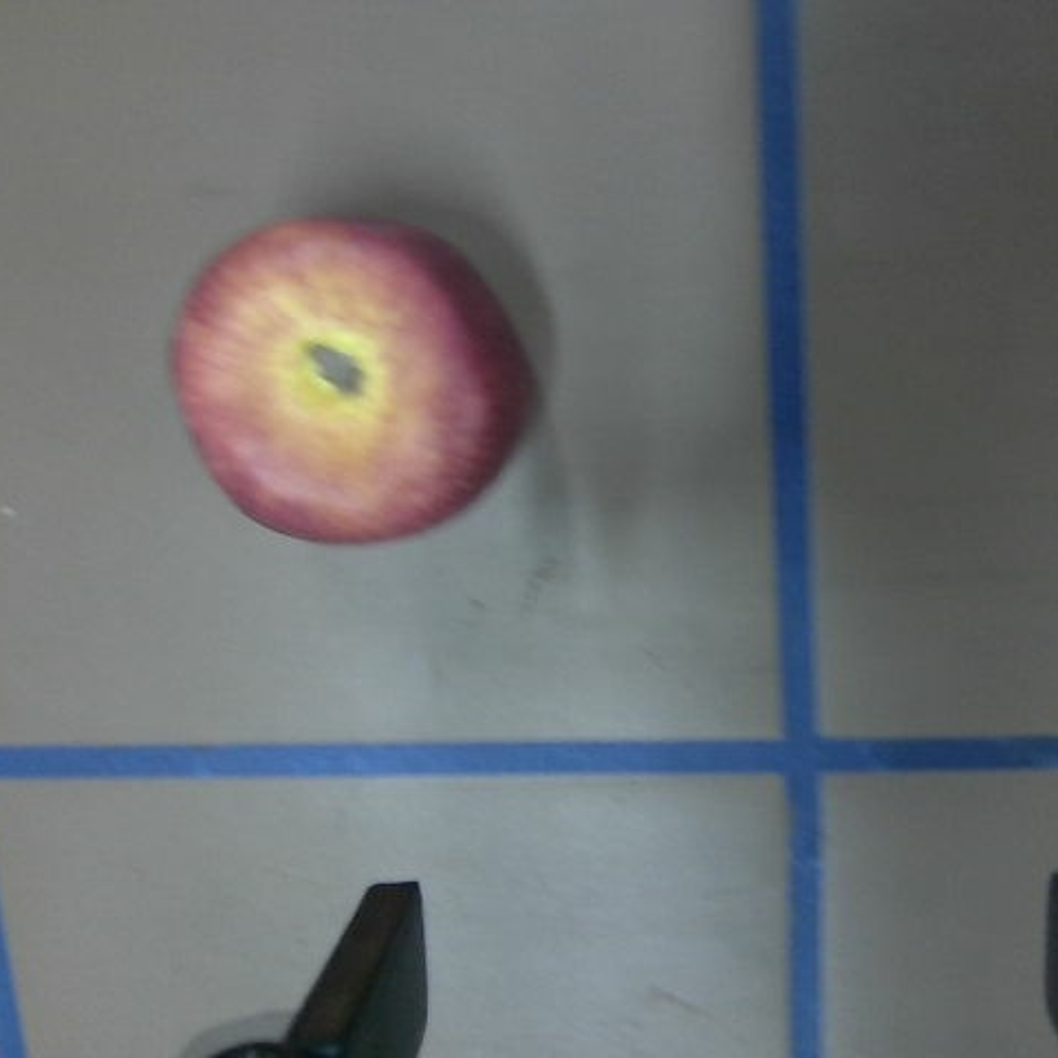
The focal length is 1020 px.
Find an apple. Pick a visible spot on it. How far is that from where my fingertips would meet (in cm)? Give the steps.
Where the fingertips would meet: pixel (728, 899), depth ≈ 16.0 cm
Apple: pixel (351, 375), depth ≈ 20.6 cm
Forward = object depth − fingertip depth = 20.6 − 16.0 = 4.6 cm
Right of the fingertips ≈ -7.2 cm
Down from the fingertips ≈ -8.9 cm
Straight-line distance = √(forward² + right² + down²) = √(4.6² + (-7.2)² + (-8.9)²) = 12.3 cm
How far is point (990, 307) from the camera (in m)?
0.26
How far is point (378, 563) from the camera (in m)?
0.28
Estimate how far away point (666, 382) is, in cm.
26.5
